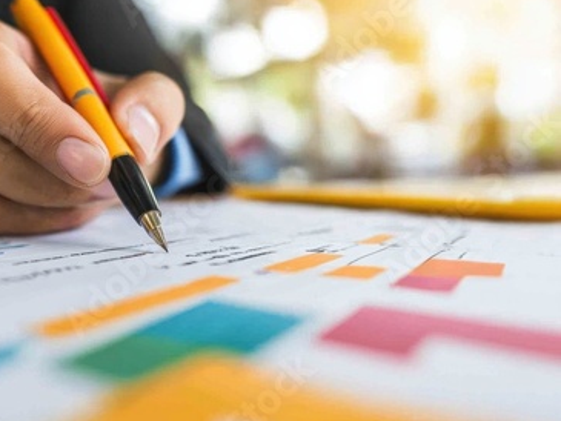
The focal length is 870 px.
the pen clip depth value (centimetres) ... 32.5
gripper opening for the black pen grip (centimetres) ... 1.0
depth at the black pen grip (centimetres) ... 27.6
